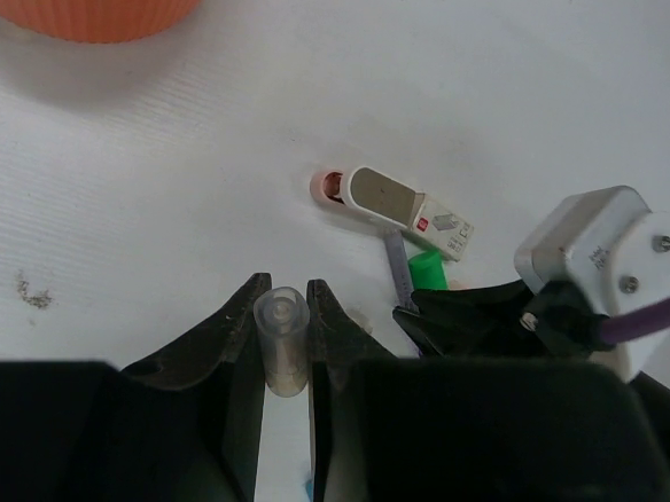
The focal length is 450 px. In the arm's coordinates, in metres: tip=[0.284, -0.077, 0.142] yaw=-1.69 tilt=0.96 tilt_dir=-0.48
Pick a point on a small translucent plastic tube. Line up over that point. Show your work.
Small translucent plastic tube: pixel (282, 347)
Spot straight below the gripper: (195, 260)
Gap right in the picture: about -0.015 m (measured parallel to the ground, though from here the point appears right of the landing spot)
Gap up in the picture: about -0.013 m
Picture right, in the arm's axes = (cos(yaw), sin(yaw)) = (cos(-1.69), sin(-1.69)) = (-0.119, -0.993)
Picture up, in the arm's axes = (-sin(yaw), cos(yaw)) = (0.993, -0.119)
Move = gap right * picture right + gap up * picture up = -0.015 * (-0.119, -0.993) + (-0.013) * (0.993, -0.119) = (-0.011, 0.016) m
New position = tip + move = (0.284, -0.077) + (-0.011, 0.016) = (0.273, -0.061) m
Distance to move = sqrt((-0.011)^2 + 0.016^2) = 0.019 m
Lined up before moving (within 0.02 m)? 0.019 < 0.02, so yes
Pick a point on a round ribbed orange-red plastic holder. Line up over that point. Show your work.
Round ribbed orange-red plastic holder: pixel (102, 9)
Spot straight below the gripper: (195, 260)
Gap right in the picture: about -0.055 m
Gap up in the picture: about 0.103 m
Picture right, in the arm's axes = (cos(yaw), sin(yaw)) = (cos(-1.69), sin(-1.69)) = (-0.119, -0.993)
Picture up, in the arm's axes = (-sin(yaw), cos(yaw)) = (0.993, -0.119)
Move = gap right * picture right + gap up * picture up = -0.055 * (-0.119, -0.993) + 0.103 * (0.993, -0.119) = (0.109, 0.042) m
New position = tip + move = (0.284, -0.077) + (0.109, 0.042) = (0.393, -0.035) m
Distance to move = sqrt(0.109^2 + 0.042^2) = 0.117 m
Lined up before moving (within 0.02 m)? 0.117 >= 0.02, so no
